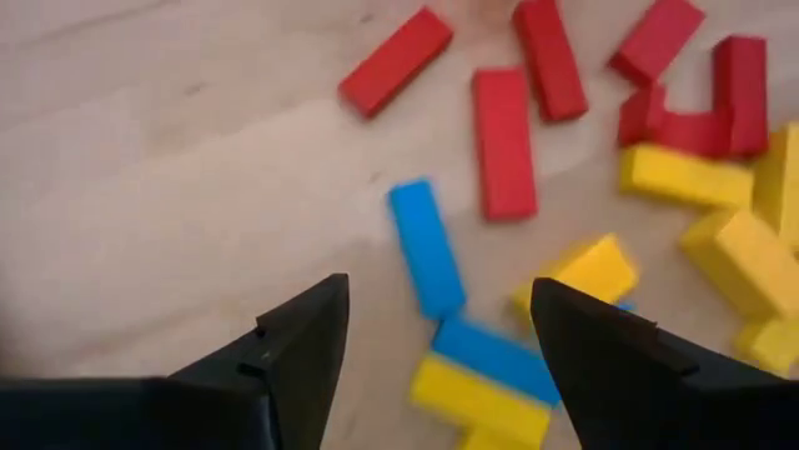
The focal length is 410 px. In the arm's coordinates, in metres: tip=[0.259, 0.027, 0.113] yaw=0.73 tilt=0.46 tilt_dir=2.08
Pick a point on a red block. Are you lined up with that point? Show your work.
Red block: pixel (417, 43)
Where the gripper would land: (398, 284)
Offset right in the image: about 0.011 m
Offset up in the image: about 0.142 m
Image right, in the arm's axes = (cos(yaw), sin(yaw)) = (cos(0.73), sin(0.73)) = (0.745, 0.667)
Image up, in the arm's axes = (-sin(yaw), cos(yaw)) = (-0.667, 0.745)
Move = offset right * image right + offset up * image up = 0.011 * (0.745, 0.667) + 0.142 * (-0.667, 0.745) = (-0.087, 0.113) m
Goal = tip + move = (0.259, 0.027) + (-0.087, 0.113) = (0.172, 0.140) m
Length of the move = sqrt((-0.087)^2 + 0.113^2) = 0.143 m
Lined up (within 0.02 m)? 0.143 >= 0.02, so no
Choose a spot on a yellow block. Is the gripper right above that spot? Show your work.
Yellow block: pixel (476, 404)
Where the gripper would land: (398, 284)
Offset right in the image: about 0.040 m
Offset up in the image: about -0.064 m
Image right, in the arm's axes = (cos(yaw), sin(yaw)) = (cos(0.73), sin(0.73)) = (0.745, 0.667)
Image up, in the arm's axes = (-sin(yaw), cos(yaw)) = (-0.667, 0.745)
Move = offset right * image right + offset up * image up = 0.040 * (0.745, 0.667) + (-0.064) * (-0.667, 0.745) = (0.072, -0.021) m
Goal = tip + move = (0.259, 0.027) + (0.072, -0.021) = (0.331, 0.006) m
Length of the move = sqrt(0.072^2 + (-0.021)^2) = 0.075 m
Lined up (within 0.02 m)? 0.075 >= 0.02, so no
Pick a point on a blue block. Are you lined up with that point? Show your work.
Blue block: pixel (412, 200)
Where the gripper would land: (398, 284)
Offset right in the image: about 0.007 m
Offset up in the image: about 0.047 m
Image right, in the arm's axes = (cos(yaw), sin(yaw)) = (cos(0.73), sin(0.73)) = (0.745, 0.667)
Image up, in the arm's axes = (-sin(yaw), cos(yaw)) = (-0.667, 0.745)
Move = offset right * image right + offset up * image up = 0.007 * (0.745, 0.667) + 0.047 * (-0.667, 0.745) = (-0.026, 0.040) m
Goal = tip + move = (0.259, 0.027) + (-0.026, 0.040) = (0.233, 0.067) m
Length of the move = sqrt((-0.026)^2 + 0.040^2) = 0.048 m
Lined up (within 0.02 m)? 0.048 >= 0.02, so no
